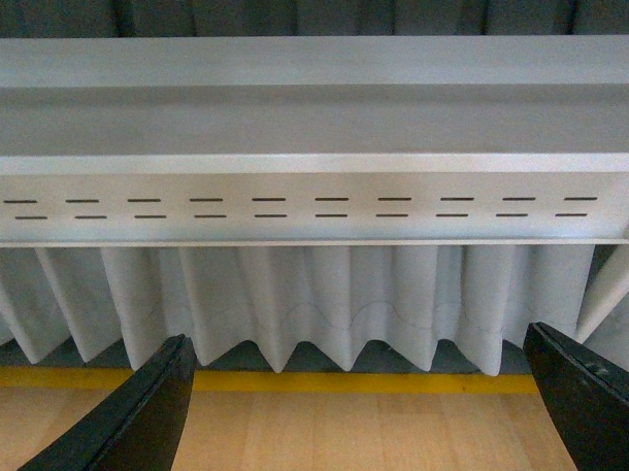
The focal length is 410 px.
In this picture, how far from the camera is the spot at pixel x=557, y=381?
Its depth is about 8.7 cm.

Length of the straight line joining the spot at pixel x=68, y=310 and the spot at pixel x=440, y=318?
Looks like 69.7 cm.

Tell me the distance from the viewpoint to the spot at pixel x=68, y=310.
About 73.1 cm from the camera.

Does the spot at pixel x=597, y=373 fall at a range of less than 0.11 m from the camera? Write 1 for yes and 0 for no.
1

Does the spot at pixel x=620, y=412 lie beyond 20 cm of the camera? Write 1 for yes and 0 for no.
0

